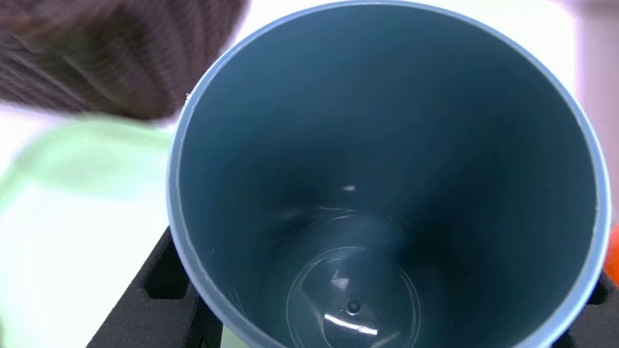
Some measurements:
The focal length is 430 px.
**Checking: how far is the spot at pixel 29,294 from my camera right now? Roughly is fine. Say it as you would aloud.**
one hundred eighty-nine millimetres

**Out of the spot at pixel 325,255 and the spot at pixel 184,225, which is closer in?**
the spot at pixel 184,225

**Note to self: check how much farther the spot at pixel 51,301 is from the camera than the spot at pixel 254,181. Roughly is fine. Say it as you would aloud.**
seventy-six millimetres

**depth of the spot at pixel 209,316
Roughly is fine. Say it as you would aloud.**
eighty-five millimetres

